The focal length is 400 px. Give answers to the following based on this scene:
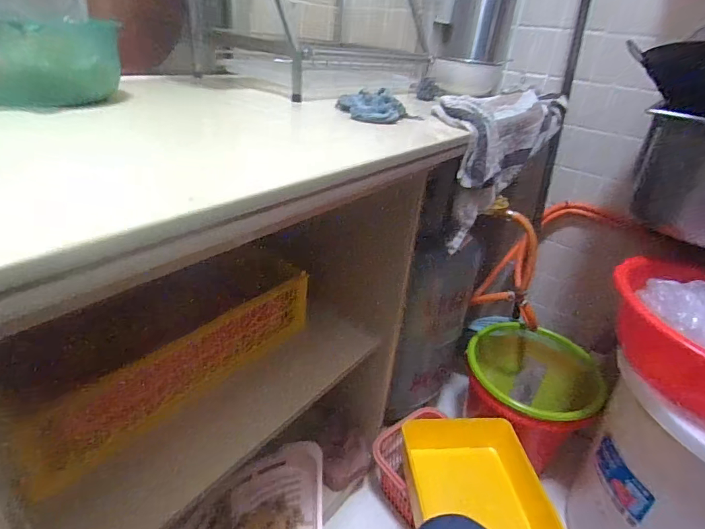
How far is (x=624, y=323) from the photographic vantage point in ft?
2.21

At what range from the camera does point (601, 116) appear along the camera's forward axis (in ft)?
3.39

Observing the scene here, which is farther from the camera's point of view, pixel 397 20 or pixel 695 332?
pixel 397 20

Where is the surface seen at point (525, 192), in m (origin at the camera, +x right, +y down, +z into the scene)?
(0.449, -0.187, 1.053)

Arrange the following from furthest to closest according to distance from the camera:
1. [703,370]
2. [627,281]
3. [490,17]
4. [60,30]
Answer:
[490,17], [627,281], [703,370], [60,30]

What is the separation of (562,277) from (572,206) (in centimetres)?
23.6

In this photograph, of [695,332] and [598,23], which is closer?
[695,332]

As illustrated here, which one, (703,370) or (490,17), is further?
(490,17)

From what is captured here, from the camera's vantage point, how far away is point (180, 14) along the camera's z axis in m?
0.75

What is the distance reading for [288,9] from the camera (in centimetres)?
91.7

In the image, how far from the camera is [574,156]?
113.7 cm

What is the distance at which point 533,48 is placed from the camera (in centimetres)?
102.5

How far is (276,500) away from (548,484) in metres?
0.63

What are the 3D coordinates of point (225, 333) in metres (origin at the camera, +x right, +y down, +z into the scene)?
(-0.205, 0.111, 0.652)

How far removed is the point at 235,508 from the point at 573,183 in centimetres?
109.4

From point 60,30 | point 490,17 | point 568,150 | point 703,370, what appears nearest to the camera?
point 60,30

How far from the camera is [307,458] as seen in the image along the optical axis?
85.0cm

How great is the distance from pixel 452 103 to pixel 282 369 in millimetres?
546

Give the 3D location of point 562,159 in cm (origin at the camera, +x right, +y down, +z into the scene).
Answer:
(61.2, -30.7, 118.0)

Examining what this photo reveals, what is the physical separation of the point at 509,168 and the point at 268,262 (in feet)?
1.69

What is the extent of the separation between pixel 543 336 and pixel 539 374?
0.10 m

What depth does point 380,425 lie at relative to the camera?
2.973 feet

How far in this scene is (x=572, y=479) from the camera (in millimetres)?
900
